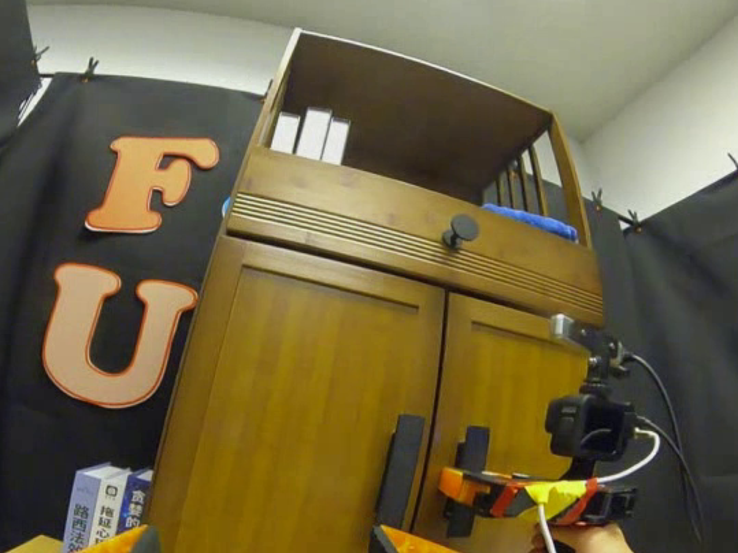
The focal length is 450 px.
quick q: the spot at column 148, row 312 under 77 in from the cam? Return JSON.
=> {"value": true}
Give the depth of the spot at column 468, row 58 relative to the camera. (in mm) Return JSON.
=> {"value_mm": 2190}
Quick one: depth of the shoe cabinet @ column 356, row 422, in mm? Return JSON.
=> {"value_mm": 432}
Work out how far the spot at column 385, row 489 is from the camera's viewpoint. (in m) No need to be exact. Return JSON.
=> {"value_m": 0.38}
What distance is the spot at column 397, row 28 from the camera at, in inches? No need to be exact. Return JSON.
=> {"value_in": 80}
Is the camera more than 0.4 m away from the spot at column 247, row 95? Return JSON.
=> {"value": true}
